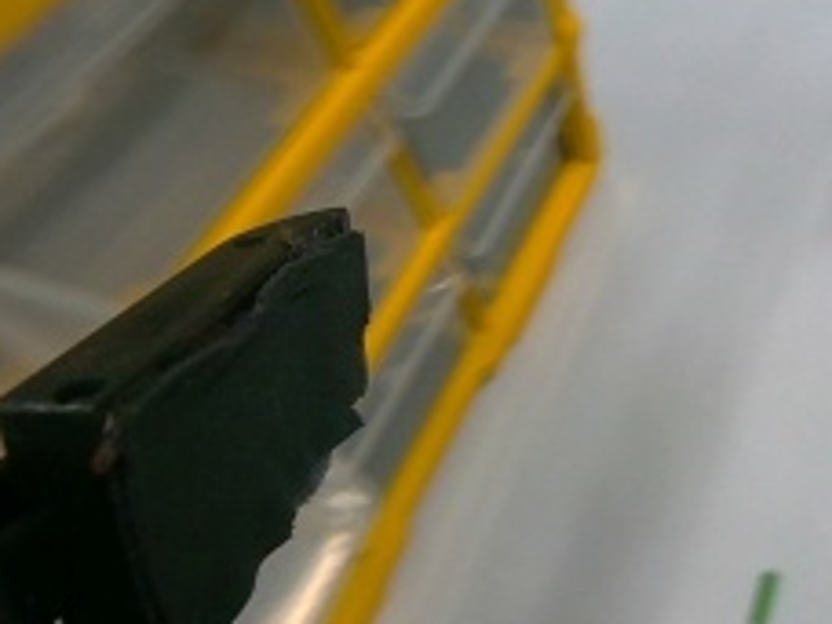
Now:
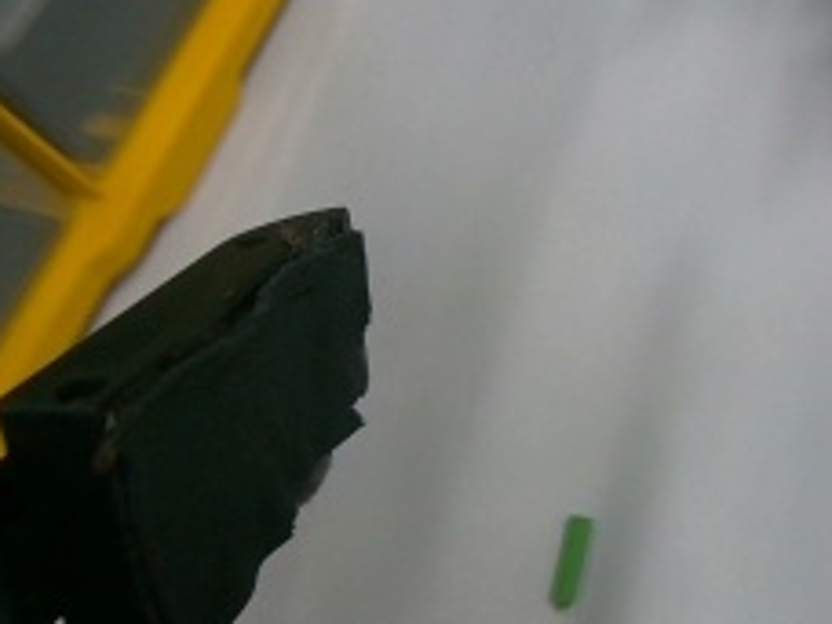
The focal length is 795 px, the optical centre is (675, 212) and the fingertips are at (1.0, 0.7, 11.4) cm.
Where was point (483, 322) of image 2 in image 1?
[709, 435]
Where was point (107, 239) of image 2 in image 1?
[488, 357]
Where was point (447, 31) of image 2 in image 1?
[690, 228]
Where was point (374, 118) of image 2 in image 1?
[640, 288]
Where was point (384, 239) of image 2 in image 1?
[645, 373]
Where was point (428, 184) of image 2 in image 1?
[675, 338]
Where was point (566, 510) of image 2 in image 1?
[763, 566]
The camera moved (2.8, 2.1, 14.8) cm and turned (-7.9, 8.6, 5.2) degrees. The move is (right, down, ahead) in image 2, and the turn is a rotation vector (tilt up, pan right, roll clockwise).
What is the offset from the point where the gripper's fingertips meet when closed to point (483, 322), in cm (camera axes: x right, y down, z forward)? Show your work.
In image 1: (709, 435)
Lens distortion: small
Corrected for the turn = (709, 435) rotated by (7.9, -8.6, -5.2) degrees = (605, 322)
Parallax in x = 605 − 483 = 122 px
Pixels from centre = 605 − 675 = -70 px
Depth = (focal length × move right − pixels from centre × move ahead) ÷ parallax = (795 × 2.8 − (-70) × 14.8) ÷ 122 = (2226 − (-1036)) ÷ 122 = 3262 ÷ 122 = 26.7 cm
Right of the camera = (x − centre x) × depth ÷ focal length = (483 − 675) × 26.7 ÷ 795 = -6.4 cm
Down from the camera = (y − centre y) × depth ÷ focal length = (322 − 212) × 26.7 ÷ 795 = 3.7 cm
From the fingertips = (right, down, depth) − fingertips = (-6.4, 3.7, 26.7) − (1.0, 0.7, 11.4) = (-7.4, 3.0, 15.3) cm
Between the fingers? no
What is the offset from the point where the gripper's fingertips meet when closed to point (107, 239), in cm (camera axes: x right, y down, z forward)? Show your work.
In image 1: (488, 357)
Lens distortion: small
Corrected for the turn = (488, 357) rotated by (7.9, -8.6, -5.2) degrees = (371, 272)
Parallax in x = 371 − 107 = 264 px
Pixels from centre = 371 − 675 = -304 px
Depth = (focal length × move right − pixels from centre × move ahead) ÷ parallax = (795 × 2.8 − (-304) × 14.8) ÷ 264 = (2226 − (-4499.2)) ÷ 264 = 6725.2 ÷ 264 = 25.5 cm
Right of the camera ≈ -18.4 cm
Down from the camera ≈ 0.9 cm
From the fingertips = (right, down, depth) − fingertips = (-18.4, 0.9, 25.5) − (1.0, 0.7, 11.4) = (-19.4, 0.2, 14.1) cm
Between the fingers? no
